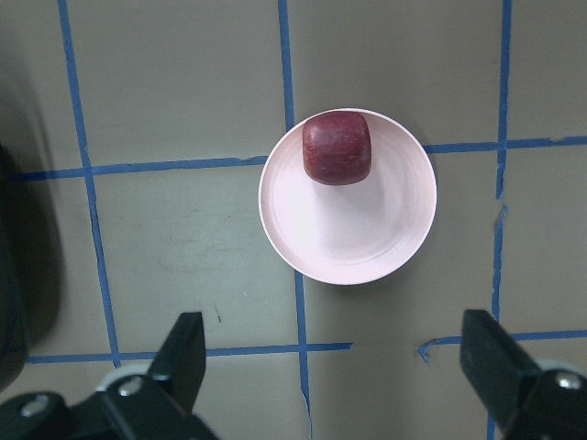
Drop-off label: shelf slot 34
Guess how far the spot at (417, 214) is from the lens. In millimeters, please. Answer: 486 millimeters
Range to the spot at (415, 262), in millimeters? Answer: 515 millimeters
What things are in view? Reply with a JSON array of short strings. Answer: ["dark red object", "pale pink plate", "blue tape lines", "tabletop", "black gripper fingers"]
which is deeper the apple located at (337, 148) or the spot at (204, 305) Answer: the spot at (204, 305)
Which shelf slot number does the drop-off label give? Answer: The label gives shelf slot 34.
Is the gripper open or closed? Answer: The gripper is open.
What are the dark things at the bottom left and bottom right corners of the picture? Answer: They are the black fingers of the gripper.
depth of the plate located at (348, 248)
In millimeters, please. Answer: 505 millimeters
